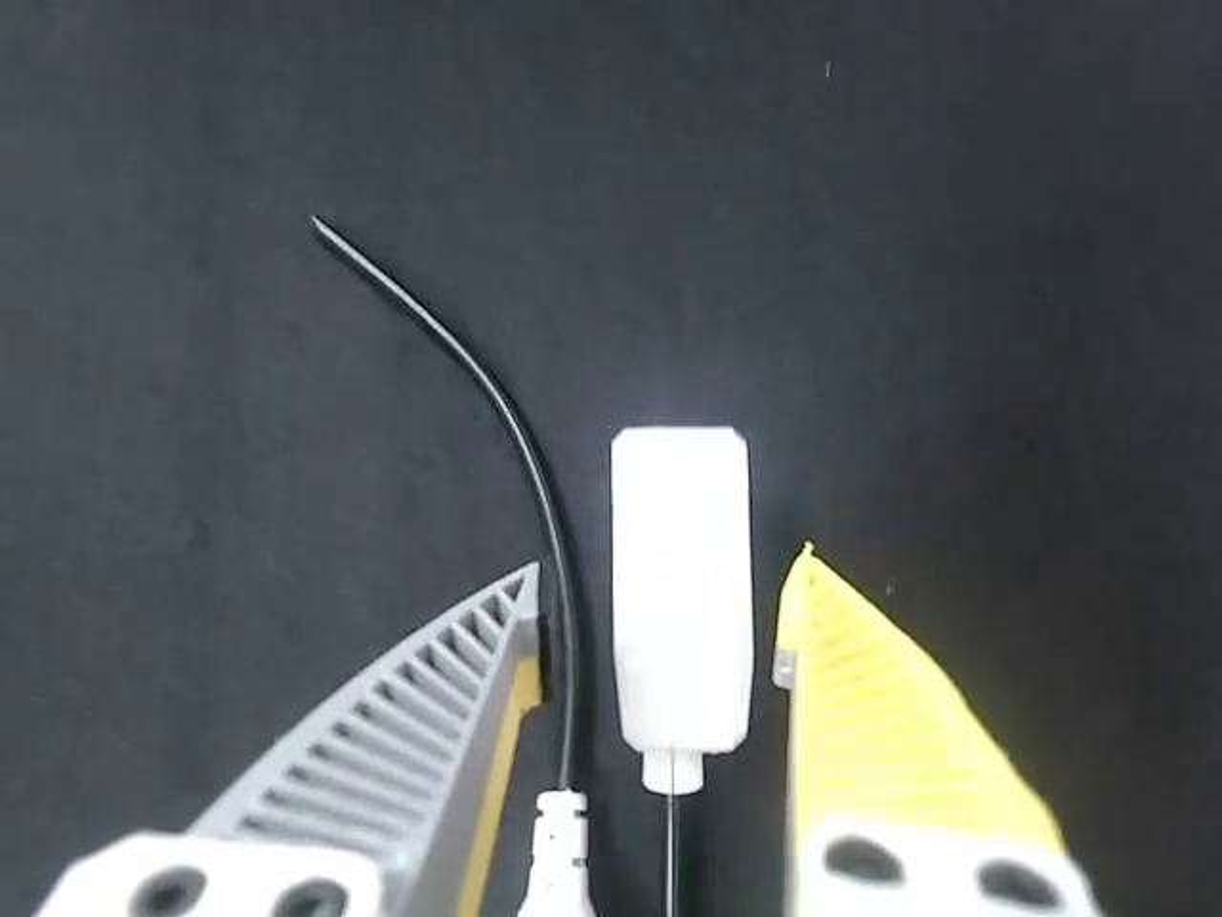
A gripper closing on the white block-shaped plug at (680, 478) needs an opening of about two centimetres.
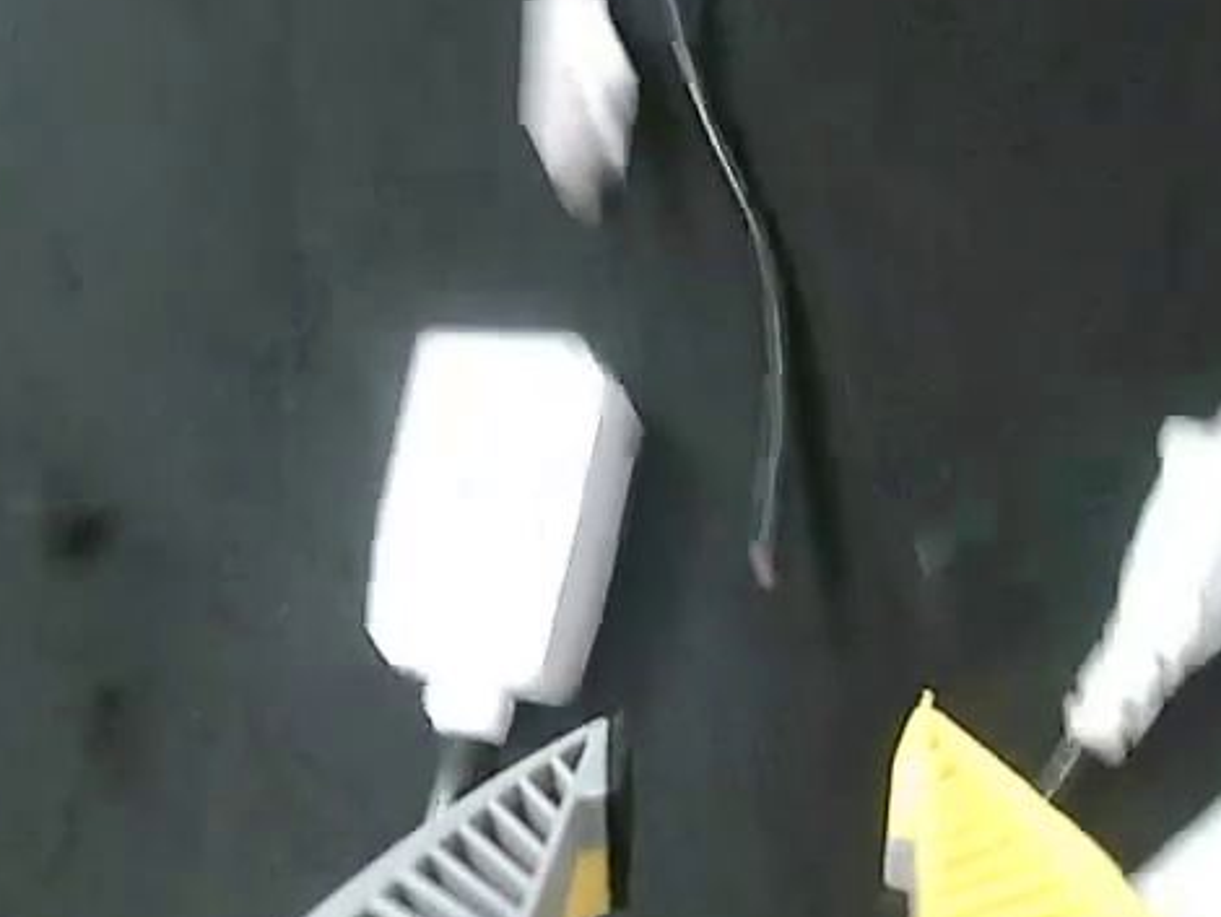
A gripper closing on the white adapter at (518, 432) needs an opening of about four centimetres.
